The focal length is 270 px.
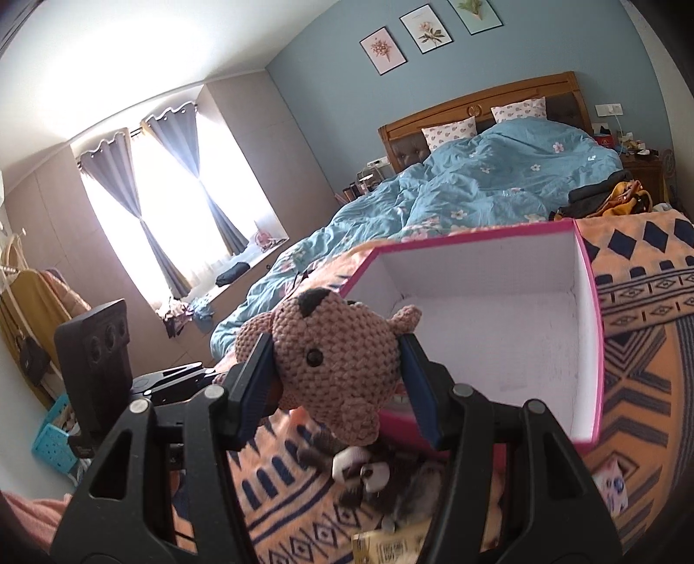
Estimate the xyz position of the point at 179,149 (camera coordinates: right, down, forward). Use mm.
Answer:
(-1530, -1202, 2081)

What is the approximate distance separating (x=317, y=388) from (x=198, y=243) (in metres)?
2.58

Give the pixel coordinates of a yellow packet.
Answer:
[391, 542]

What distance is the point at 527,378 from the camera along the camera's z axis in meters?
0.20

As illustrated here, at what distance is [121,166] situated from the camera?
1675 mm

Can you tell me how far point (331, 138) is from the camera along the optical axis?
256.0 centimetres

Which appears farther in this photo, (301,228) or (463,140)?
(301,228)

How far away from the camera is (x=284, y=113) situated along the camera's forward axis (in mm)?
2559

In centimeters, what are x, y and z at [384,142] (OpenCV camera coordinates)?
(42.7, -115.5, 215.2)

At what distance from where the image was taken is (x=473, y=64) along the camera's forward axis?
51.12 inches

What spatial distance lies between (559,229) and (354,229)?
103.9 cm

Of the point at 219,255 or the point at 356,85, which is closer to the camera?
the point at 356,85

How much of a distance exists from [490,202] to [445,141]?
119.5 centimetres

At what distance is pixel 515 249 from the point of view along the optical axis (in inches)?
10.53

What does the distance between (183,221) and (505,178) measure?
2497 millimetres

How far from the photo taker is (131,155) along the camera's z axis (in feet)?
5.71

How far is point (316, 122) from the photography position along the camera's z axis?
8.305ft

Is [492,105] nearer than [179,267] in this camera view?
Yes

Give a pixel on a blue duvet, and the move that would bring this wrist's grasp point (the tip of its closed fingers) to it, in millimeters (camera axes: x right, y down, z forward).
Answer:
(477, 191), offset (539, -346, 757)

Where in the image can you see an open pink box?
(590, 330)

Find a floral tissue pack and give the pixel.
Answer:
(612, 482)
